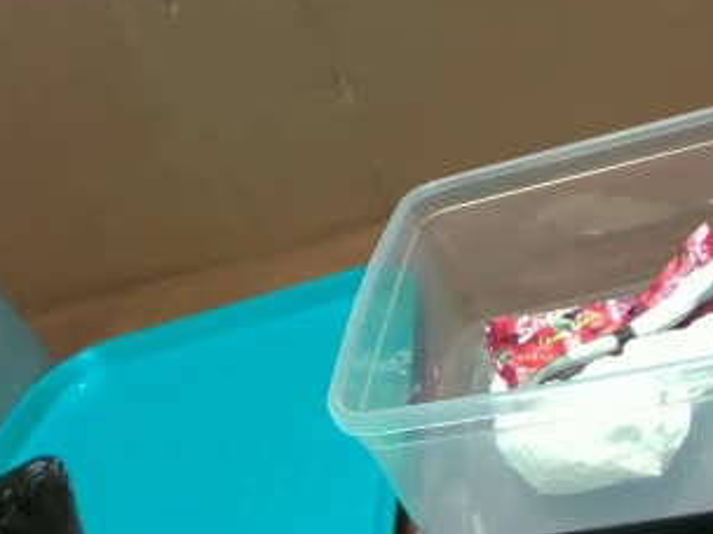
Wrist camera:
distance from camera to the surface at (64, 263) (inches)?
about 29.6 inches
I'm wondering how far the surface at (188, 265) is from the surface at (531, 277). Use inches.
about 15.8 inches
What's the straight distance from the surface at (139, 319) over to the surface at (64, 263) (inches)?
about 4.9 inches
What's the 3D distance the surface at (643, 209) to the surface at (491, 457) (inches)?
about 7.5 inches
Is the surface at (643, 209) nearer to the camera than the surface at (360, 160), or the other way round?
the surface at (643, 209)
